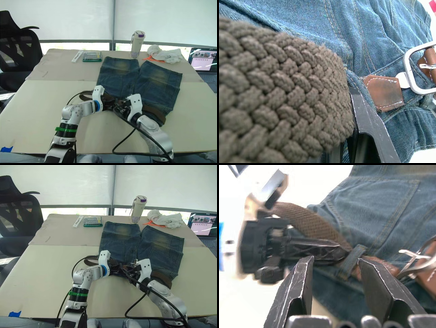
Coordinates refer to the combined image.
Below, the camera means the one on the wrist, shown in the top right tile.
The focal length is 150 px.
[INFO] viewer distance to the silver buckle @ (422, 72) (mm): 133
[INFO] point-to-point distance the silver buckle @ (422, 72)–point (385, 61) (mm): 37
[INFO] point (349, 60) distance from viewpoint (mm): 118
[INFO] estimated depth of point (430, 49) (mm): 132
